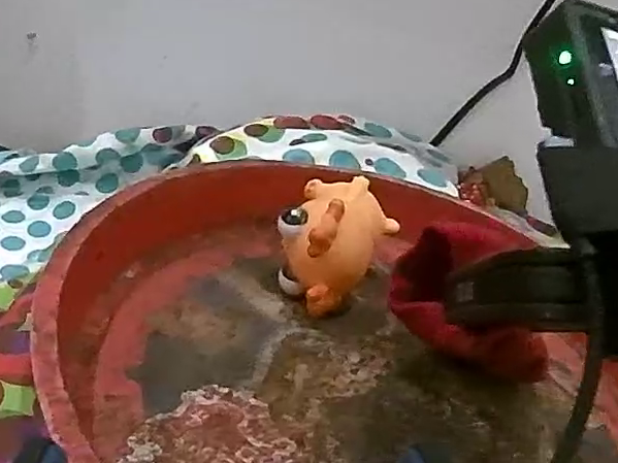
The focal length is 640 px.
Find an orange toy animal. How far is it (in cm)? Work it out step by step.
Location: (330, 237)
Edges: (288, 208), (367, 268)
Size in the image = √((367 − 288)² + (268 − 208)²) = 99 px
Physical size ≈ 5.0 cm
Depth = focal length × physical size / size in the image = 640 × 5.0 / 99 = 32.3 cm
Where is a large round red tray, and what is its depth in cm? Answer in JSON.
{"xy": [158, 302], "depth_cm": 30.8}
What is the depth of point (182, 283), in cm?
32.5
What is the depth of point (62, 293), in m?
0.242
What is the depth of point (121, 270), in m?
0.318
